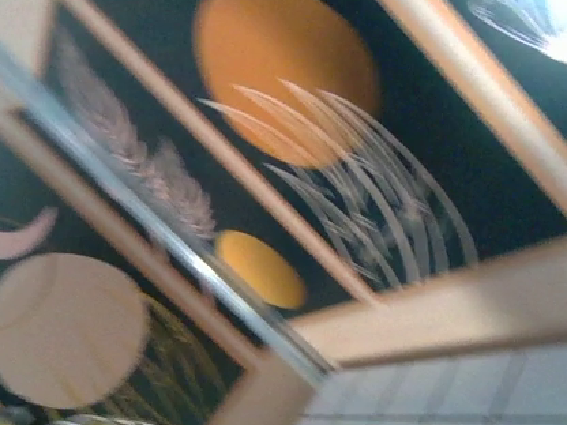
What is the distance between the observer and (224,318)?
97.2 centimetres

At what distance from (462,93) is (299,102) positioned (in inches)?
7.27

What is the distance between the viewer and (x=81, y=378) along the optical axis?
81.9 centimetres

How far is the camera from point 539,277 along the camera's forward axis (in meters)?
0.596

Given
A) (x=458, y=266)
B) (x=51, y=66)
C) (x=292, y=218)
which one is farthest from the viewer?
(x=51, y=66)

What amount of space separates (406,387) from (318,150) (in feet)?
1.175

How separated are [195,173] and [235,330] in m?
0.314

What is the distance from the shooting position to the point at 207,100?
709mm

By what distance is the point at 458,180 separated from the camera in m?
0.575

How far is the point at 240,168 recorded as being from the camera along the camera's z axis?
76.4cm

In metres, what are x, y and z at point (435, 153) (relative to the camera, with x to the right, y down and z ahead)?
(0.153, -0.059, 0.568)

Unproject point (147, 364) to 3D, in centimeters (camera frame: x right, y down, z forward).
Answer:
(-22.9, 25.6, 87.7)

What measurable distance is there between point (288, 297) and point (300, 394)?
0.205 meters

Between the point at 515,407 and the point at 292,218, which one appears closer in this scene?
the point at 515,407

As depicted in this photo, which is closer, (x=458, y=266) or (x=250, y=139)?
(x=458, y=266)

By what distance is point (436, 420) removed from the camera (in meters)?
0.651

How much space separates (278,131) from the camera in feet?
2.213

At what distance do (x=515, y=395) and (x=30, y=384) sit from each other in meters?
0.671

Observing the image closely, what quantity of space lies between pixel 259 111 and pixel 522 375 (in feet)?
1.411

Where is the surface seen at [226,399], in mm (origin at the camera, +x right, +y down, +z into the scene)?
(-100, 331, 924)

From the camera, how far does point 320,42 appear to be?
1.832 feet

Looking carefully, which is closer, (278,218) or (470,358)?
(470,358)

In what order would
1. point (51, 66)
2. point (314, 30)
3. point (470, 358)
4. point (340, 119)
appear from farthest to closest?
1. point (51, 66)
2. point (470, 358)
3. point (340, 119)
4. point (314, 30)
